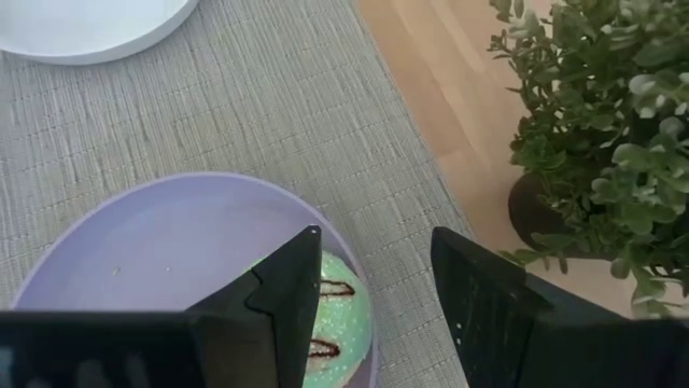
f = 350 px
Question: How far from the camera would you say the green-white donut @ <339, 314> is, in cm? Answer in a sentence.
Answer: I'd estimate 17.7cm.

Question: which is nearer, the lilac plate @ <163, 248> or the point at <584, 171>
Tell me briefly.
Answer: Closer: the point at <584, 171>

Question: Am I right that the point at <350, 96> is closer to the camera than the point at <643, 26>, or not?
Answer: no

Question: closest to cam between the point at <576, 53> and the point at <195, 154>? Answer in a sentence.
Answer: The point at <576, 53> is closest.

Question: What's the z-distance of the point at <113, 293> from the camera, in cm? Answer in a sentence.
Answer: The point at <113, 293> sits about 21.0cm away.

